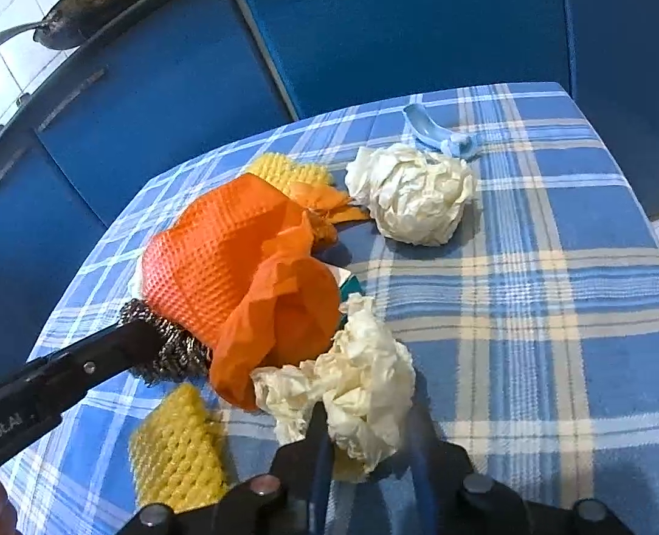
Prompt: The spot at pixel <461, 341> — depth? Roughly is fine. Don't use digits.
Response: one hundred forty-five millimetres

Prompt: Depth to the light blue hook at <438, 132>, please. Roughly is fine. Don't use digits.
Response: two hundred sixty-one millimetres

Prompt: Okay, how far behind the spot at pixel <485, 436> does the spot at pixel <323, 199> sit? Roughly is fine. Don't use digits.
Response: one hundred eight millimetres

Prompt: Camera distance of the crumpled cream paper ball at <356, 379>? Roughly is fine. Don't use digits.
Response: one hundred nine millimetres

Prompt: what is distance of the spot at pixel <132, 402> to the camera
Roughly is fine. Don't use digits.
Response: one hundred ninety-seven millimetres

